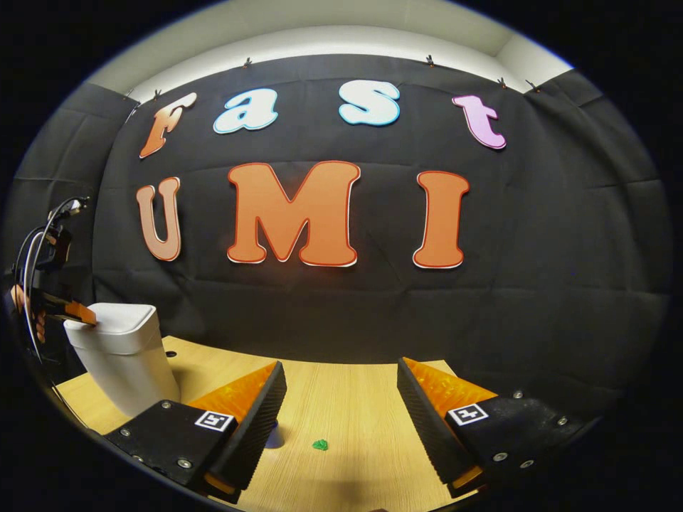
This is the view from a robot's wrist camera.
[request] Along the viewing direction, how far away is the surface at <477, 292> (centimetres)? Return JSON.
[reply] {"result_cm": 58.8}
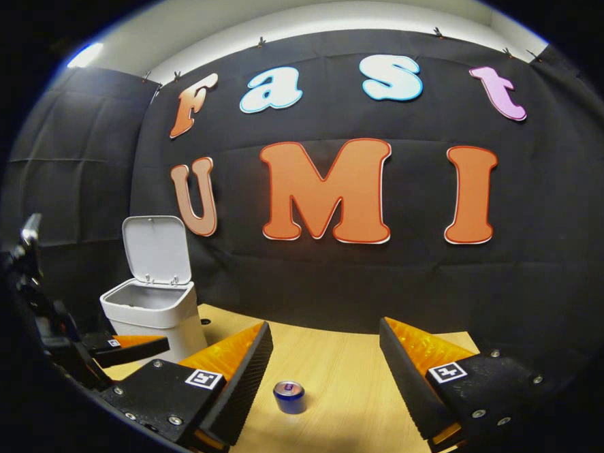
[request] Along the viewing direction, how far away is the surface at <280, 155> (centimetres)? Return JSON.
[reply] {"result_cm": 59.1}
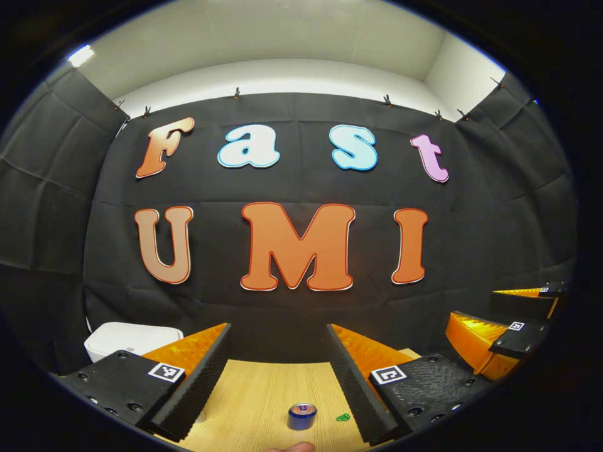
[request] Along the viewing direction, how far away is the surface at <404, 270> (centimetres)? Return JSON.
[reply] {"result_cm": 65.6}
